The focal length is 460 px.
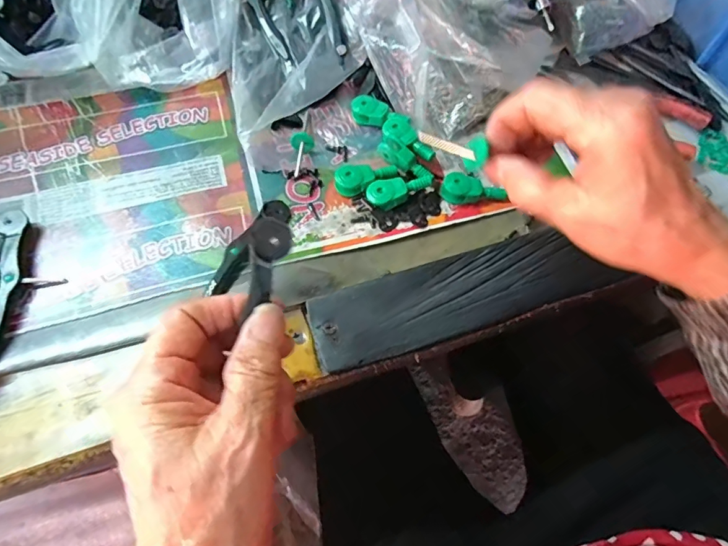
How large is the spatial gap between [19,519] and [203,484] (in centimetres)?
29.6

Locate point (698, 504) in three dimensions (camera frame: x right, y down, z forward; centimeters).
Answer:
(29.6, 20.5, 38.4)

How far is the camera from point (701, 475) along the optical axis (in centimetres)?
38.9

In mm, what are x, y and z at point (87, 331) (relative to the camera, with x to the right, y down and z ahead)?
(-162, 35, 280)

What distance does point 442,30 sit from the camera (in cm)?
34.1

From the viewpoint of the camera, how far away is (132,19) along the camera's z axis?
373mm

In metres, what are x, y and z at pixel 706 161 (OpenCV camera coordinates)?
(0.269, -0.087, 0.341)

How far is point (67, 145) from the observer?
0.349m

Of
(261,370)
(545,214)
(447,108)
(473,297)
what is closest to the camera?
(261,370)

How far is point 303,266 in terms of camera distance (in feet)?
0.973

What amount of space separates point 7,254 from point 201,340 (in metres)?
0.183

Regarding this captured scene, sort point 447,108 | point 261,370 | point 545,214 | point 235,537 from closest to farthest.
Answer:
point 235,537 → point 261,370 → point 545,214 → point 447,108

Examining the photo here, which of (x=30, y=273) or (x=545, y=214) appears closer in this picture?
(x=545, y=214)

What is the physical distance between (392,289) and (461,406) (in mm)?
631

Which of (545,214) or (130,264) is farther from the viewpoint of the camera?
(130,264)

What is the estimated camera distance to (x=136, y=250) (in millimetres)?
307

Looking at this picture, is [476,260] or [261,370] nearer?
[261,370]

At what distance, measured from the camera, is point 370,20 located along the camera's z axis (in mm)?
345

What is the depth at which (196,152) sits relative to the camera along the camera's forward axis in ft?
1.130

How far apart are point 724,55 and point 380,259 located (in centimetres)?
33.9

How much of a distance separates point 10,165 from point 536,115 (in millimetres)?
357

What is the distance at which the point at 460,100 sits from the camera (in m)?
0.356

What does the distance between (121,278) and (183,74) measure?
0.172 meters
